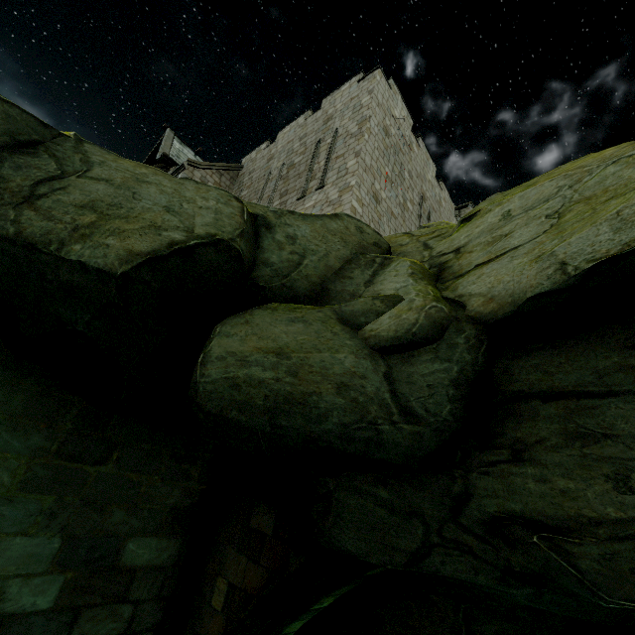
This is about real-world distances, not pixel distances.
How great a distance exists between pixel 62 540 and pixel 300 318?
465cm

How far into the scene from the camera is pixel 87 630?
15.0ft

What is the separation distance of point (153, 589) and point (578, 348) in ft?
23.6

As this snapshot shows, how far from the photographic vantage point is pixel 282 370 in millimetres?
3641

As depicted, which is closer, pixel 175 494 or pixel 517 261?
pixel 517 261

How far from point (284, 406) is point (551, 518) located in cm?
290

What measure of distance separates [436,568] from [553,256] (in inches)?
139

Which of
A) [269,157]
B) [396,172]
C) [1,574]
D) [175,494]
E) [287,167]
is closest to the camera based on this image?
[1,574]

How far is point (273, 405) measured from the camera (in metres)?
3.53

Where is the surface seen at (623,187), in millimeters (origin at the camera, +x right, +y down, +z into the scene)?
(3037, -1295, 3150)

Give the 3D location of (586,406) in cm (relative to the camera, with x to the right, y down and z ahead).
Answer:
(276, 91, 325)

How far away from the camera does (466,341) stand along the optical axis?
146 inches

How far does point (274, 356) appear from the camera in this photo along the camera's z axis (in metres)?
3.70

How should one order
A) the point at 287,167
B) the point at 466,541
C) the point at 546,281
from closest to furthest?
the point at 546,281, the point at 466,541, the point at 287,167

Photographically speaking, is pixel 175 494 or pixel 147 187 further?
pixel 175 494

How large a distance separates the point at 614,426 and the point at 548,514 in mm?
1088

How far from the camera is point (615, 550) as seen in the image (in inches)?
112

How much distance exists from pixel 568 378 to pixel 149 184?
543cm

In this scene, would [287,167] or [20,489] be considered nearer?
[20,489]

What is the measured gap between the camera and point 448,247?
16.7 ft

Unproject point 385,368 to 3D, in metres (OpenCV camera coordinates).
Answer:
(0.83, 0.63, 3.90)

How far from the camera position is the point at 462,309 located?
12.8 ft

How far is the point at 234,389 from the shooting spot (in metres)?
3.53
